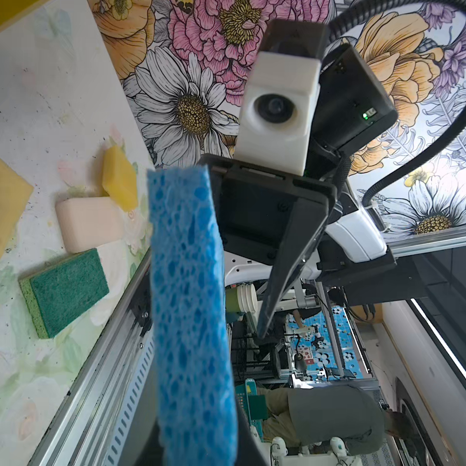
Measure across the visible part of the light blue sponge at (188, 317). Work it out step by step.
Real span: about 1.6 cm
Opposite edges: (153, 321), (224, 315)
Apparent span = sqrt((224 - 153)^2 + (321 - 315)^2) = 71 px
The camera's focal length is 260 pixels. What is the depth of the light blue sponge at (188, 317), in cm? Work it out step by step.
Depth = focal length * real span / apparent span = 260 * 1.6 / 71 = 5.9 cm
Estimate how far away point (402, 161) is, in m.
0.677
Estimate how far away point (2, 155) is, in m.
0.313
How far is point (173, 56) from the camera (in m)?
0.655
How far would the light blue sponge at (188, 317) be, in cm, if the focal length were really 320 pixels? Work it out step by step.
Depth = focal length * real span / apparent span = 320 * 1.6 / 71 = 7.2 cm
